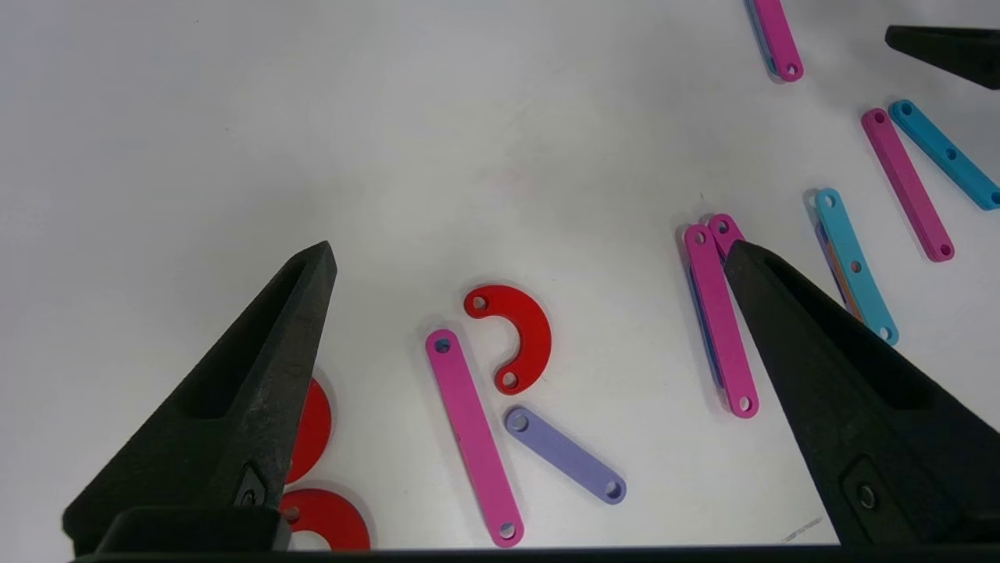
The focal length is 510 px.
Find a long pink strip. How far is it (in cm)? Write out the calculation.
Pixel: (706, 267)
Opposite edges: (694, 225), (746, 417)
Span in pixels = √((746 - 694)² + (417 - 225)²) = 199 px
Physical span ≈ 13.0 cm
Distance = focal length × physical span / span in pixels = 510 × 13.0 / 199 = 33.3 cm
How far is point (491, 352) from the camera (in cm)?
31.2
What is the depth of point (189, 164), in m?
0.302
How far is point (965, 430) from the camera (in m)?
0.074
